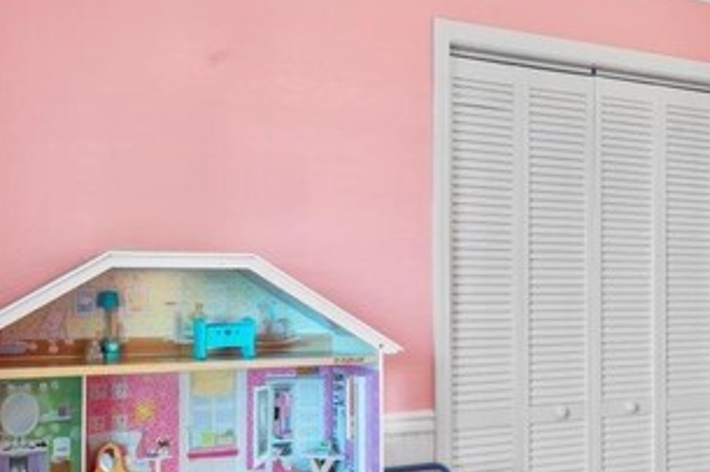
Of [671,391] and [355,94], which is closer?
[355,94]

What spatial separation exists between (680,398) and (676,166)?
877 mm

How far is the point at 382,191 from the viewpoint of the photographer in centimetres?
256

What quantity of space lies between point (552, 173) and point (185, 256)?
56.9 inches

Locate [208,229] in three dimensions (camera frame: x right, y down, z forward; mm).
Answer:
(-403, -17, 2319)

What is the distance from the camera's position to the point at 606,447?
9.63ft

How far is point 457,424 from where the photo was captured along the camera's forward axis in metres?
2.66

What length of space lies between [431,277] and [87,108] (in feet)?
3.67

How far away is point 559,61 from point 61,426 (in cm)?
198

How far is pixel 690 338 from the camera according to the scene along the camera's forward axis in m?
3.13

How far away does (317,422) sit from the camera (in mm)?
2349

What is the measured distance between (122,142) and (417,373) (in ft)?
3.62

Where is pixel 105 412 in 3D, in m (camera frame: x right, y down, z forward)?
(-0.63, 0.45, 2.12)

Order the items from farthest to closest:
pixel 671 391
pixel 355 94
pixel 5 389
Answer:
pixel 671 391
pixel 355 94
pixel 5 389

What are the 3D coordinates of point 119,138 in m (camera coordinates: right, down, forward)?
(-0.62, -0.26, 2.24)

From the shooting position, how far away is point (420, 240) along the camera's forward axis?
2.60m

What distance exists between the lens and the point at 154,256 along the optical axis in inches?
76.3

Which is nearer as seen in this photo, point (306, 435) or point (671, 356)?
point (306, 435)

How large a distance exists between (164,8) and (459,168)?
103 cm

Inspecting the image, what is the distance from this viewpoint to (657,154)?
121 inches

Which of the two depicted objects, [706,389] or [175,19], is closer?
[175,19]

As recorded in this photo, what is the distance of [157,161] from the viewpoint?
2274 millimetres

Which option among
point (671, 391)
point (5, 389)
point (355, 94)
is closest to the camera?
point (5, 389)
